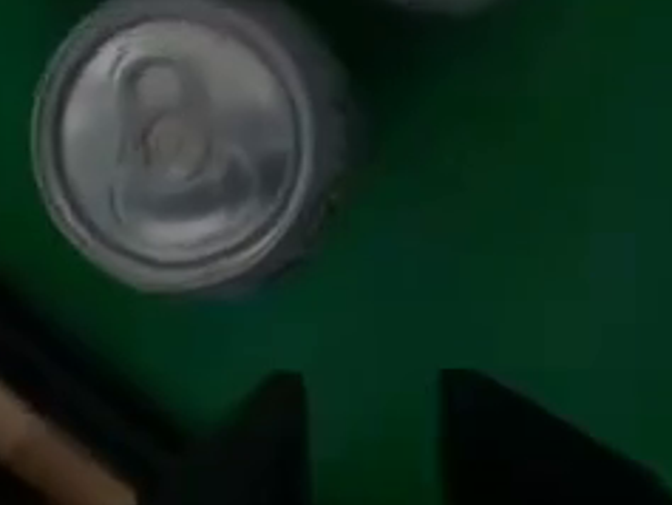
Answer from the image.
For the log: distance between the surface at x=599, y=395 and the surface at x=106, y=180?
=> They're about 0.186 meters apart.
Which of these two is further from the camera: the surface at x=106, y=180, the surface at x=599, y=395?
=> The surface at x=599, y=395 sits farther back.
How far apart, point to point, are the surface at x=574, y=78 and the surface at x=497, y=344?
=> Approximately 0.086 meters.
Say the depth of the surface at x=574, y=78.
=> It's about 0.283 meters away.
